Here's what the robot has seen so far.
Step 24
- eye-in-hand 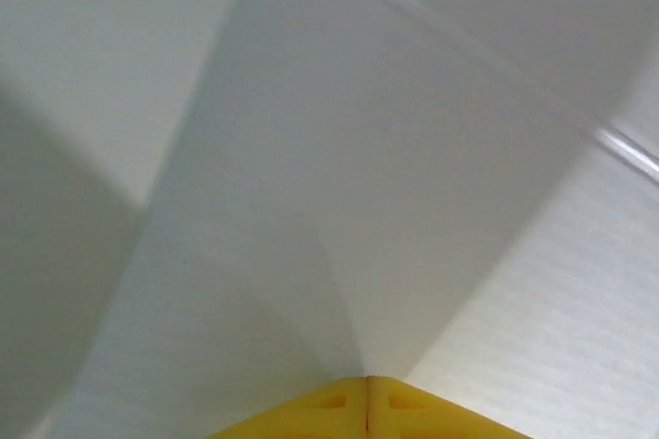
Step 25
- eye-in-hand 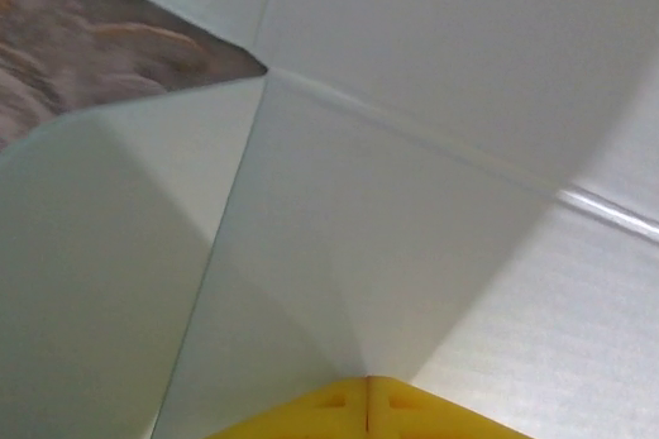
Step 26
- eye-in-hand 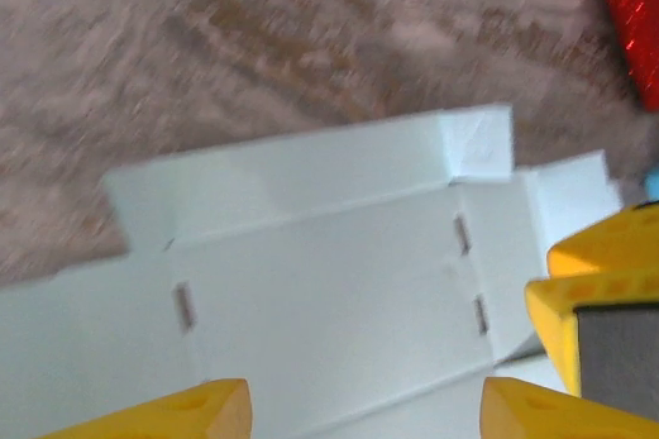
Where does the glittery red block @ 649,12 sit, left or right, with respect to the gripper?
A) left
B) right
B
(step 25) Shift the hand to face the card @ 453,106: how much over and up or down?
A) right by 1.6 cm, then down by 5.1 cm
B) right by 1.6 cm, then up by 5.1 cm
B
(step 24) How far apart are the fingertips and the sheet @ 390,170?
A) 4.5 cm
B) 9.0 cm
A
